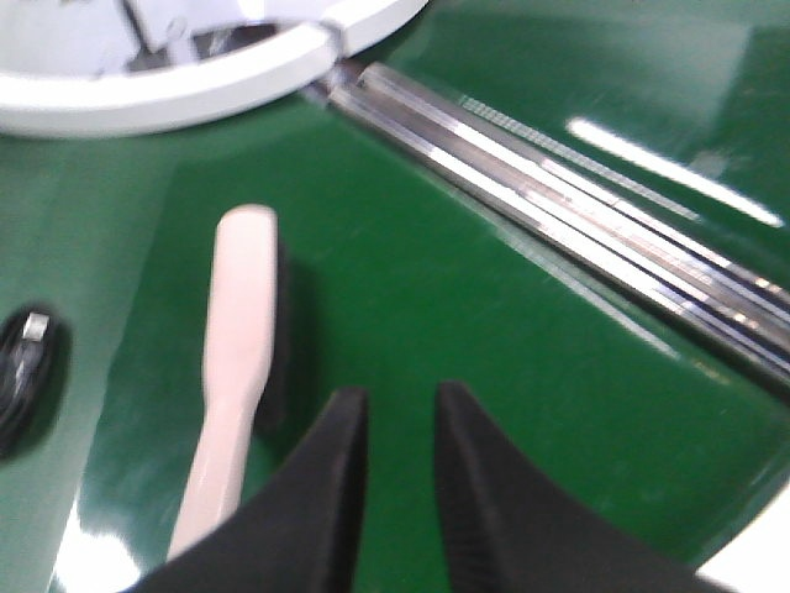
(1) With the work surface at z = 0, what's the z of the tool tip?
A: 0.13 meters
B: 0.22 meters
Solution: B: 0.22 meters
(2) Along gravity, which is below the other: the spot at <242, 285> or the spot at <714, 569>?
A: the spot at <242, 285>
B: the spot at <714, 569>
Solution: B: the spot at <714, 569>
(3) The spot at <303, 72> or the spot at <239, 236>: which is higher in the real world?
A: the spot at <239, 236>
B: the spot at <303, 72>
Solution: A: the spot at <239, 236>
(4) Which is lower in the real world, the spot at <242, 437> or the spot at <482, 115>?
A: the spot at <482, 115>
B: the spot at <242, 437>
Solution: A: the spot at <482, 115>
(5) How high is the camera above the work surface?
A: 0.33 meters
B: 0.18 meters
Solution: A: 0.33 meters
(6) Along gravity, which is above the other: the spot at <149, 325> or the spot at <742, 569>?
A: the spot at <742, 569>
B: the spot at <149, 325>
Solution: A: the spot at <742, 569>
